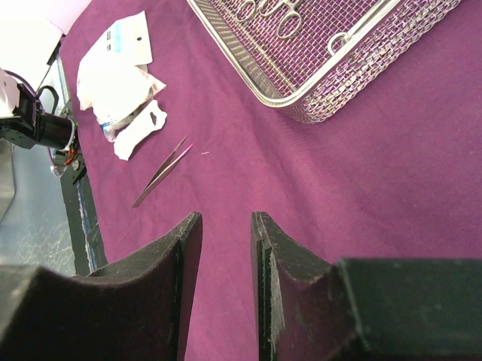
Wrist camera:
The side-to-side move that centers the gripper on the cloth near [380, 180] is 4.6 inches right.
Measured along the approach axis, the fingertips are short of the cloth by 2.4 inches.
